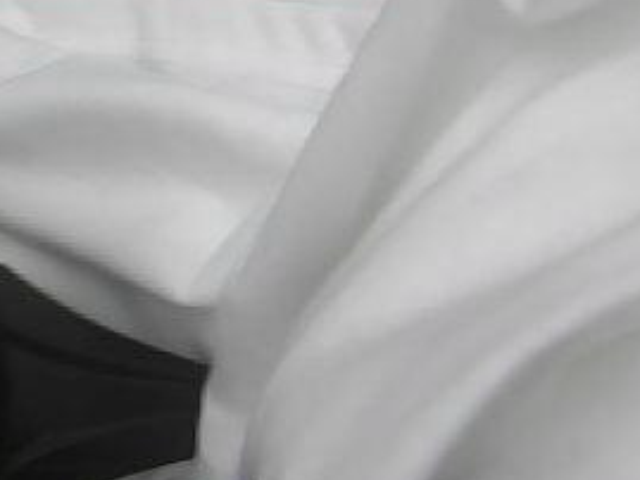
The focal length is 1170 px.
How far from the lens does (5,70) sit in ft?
1.116

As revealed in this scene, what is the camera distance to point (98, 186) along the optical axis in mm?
308

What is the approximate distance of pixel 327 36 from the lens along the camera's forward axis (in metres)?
0.297

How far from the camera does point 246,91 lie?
0.991 feet

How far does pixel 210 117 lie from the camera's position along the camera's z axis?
0.296 meters

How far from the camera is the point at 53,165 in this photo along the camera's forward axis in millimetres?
314

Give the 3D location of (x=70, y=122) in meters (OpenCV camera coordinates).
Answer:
(-0.066, -0.031, 0.310)

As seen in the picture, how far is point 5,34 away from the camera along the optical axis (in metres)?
0.345

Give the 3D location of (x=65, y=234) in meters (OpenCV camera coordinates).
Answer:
(-0.066, -0.002, 0.304)

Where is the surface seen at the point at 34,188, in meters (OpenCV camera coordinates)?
(-0.077, -0.014, 0.314)

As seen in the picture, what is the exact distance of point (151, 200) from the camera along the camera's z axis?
0.988 feet

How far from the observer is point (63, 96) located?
1.021ft
